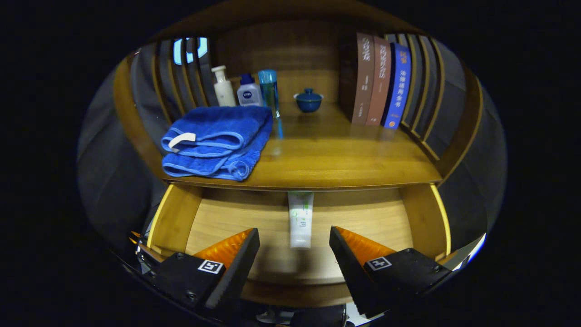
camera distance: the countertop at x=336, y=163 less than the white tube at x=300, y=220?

Yes.

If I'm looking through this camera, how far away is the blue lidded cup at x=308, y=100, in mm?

Around 322 millimetres.

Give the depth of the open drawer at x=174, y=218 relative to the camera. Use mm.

Around 206 millimetres.

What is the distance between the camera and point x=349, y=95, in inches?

Around 11.4 inches.

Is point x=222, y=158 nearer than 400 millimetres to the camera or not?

Yes.

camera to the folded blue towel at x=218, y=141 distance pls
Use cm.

Around 19.4 centimetres.

